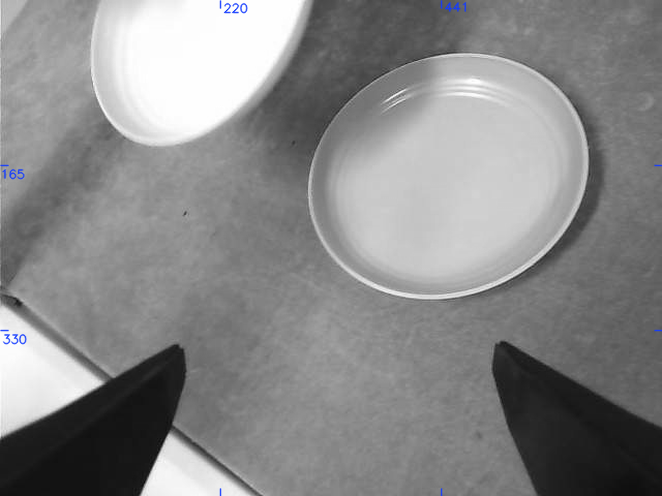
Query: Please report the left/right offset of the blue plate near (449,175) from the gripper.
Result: Maybe 0.084 meters right.
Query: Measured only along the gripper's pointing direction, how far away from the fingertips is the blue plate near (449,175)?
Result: 0.249 meters.
